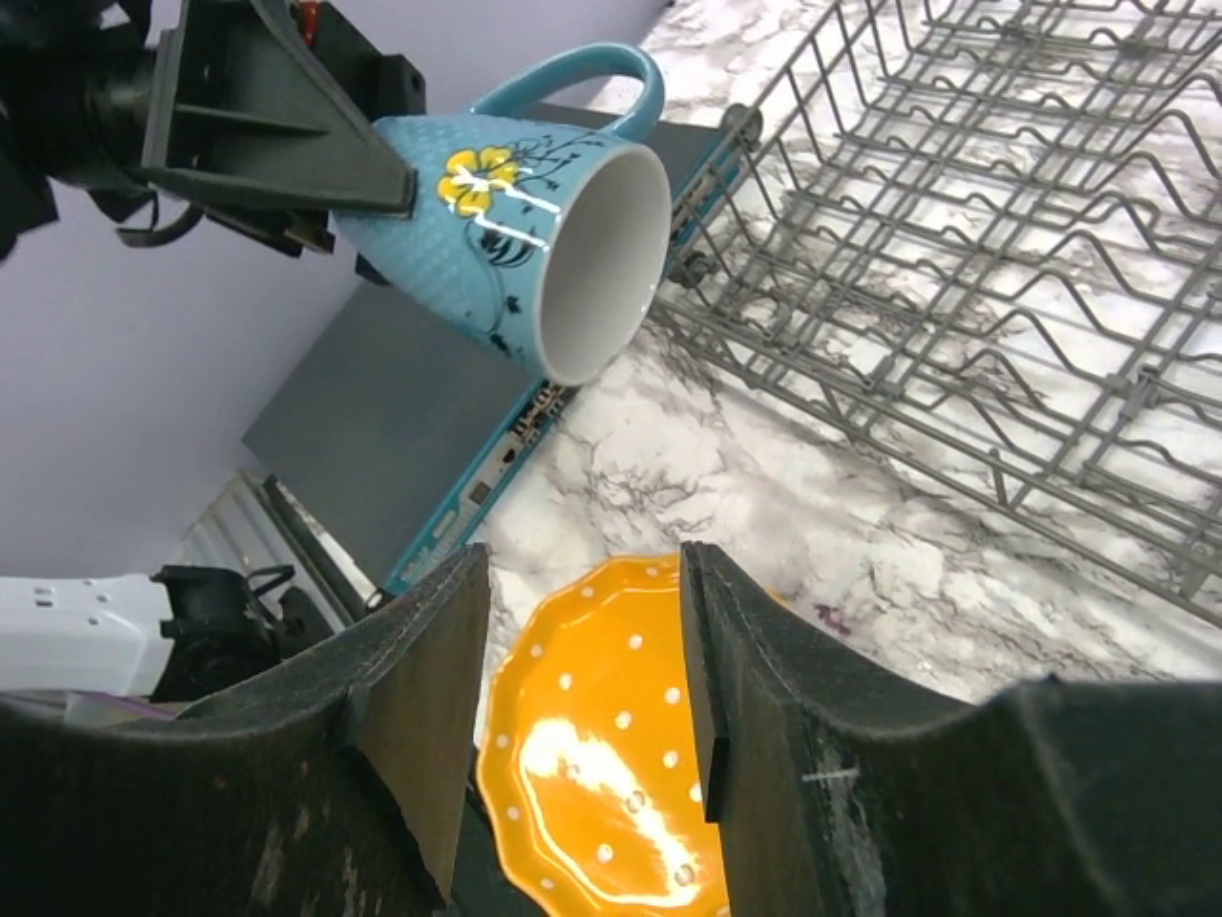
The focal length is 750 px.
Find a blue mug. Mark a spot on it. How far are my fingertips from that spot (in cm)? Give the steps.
Where the fingertips would meet: pixel (587, 562), depth: about 14.9 cm
Blue mug: pixel (531, 239), depth: about 21.5 cm
Ahead = object depth - fingertip depth = 21.5 - 14.9 = 6.6 cm
Right of the fingertips: about -1.9 cm
Down from the fingertips: about -8.4 cm
Total distance = sqrt(ahead^2 + right^2 + down^2) = sqrt(6.6^2 + (-1.9)^2 + (-8.4)^2) = 10.9 cm
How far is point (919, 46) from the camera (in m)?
0.587
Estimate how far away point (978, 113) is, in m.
0.534
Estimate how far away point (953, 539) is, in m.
0.416
